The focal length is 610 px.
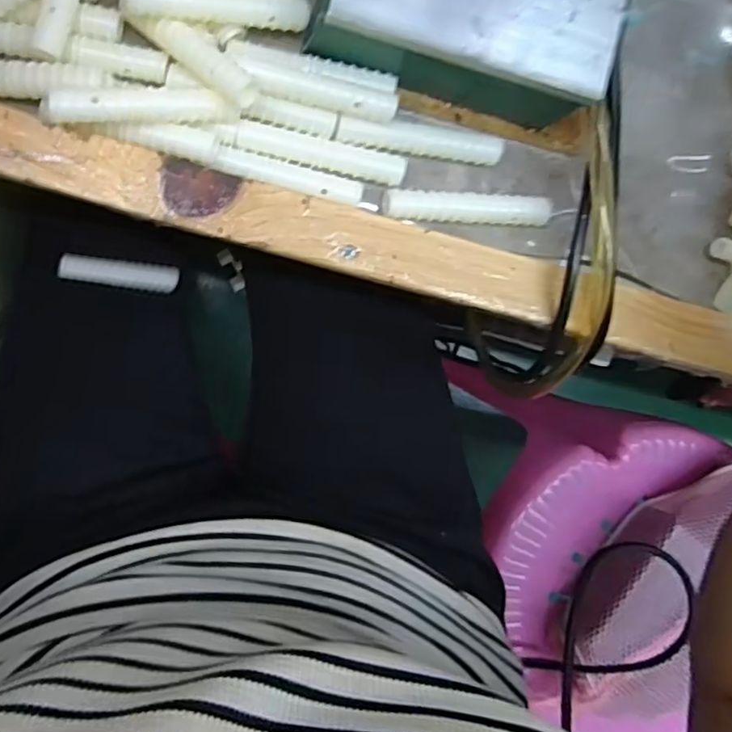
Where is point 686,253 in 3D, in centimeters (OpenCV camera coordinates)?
(16.0, -6.0, 33.7)

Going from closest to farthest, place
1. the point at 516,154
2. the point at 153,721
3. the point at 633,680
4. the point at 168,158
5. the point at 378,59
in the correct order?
the point at 153,721
the point at 168,158
the point at 378,59
the point at 516,154
the point at 633,680

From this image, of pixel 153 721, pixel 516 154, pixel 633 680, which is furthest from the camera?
pixel 633 680

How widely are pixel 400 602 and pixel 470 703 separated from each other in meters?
0.099

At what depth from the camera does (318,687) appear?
25.7 cm

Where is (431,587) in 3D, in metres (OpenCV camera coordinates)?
(0.036, 0.129, 0.394)

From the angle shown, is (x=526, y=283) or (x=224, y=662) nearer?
(x=224, y=662)

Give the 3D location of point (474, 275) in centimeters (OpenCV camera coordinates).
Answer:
(4.8, -4.3, 28.8)

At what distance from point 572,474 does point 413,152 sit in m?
0.406

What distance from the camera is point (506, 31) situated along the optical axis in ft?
0.828

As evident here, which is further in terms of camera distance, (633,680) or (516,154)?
(633,680)

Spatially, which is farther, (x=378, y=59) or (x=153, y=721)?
(x=378, y=59)

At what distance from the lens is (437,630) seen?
1.197 ft

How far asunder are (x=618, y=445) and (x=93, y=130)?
536 mm

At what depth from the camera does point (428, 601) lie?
382 millimetres

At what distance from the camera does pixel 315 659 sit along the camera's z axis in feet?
0.880

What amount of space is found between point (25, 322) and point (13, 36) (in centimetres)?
22.6

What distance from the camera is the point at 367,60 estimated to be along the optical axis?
10.76 inches

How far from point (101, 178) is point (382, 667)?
0.780 feet

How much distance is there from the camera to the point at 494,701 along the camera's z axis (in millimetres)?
280

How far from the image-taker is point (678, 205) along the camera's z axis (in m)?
0.337

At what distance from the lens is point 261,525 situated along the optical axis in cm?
39.6

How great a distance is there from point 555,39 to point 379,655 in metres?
0.276
